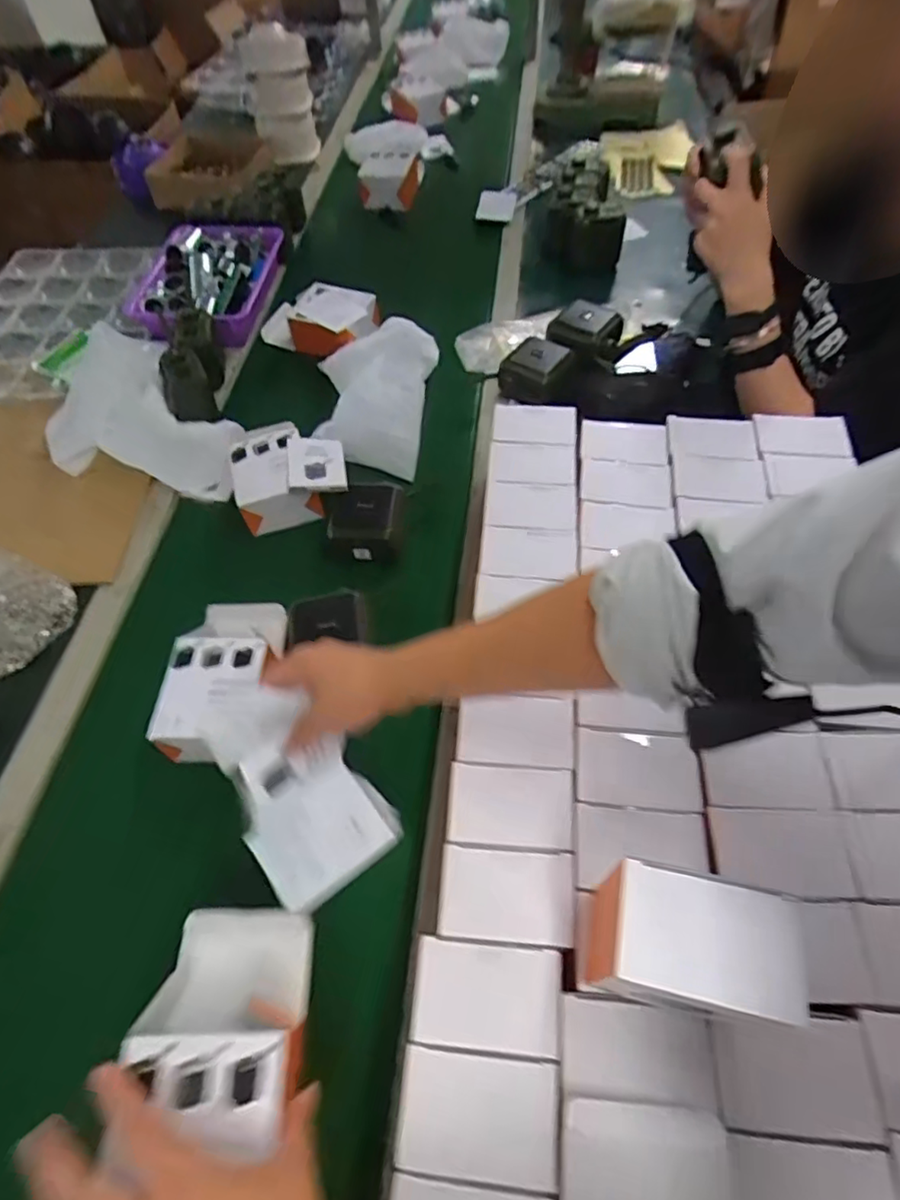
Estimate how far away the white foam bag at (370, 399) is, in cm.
90.0
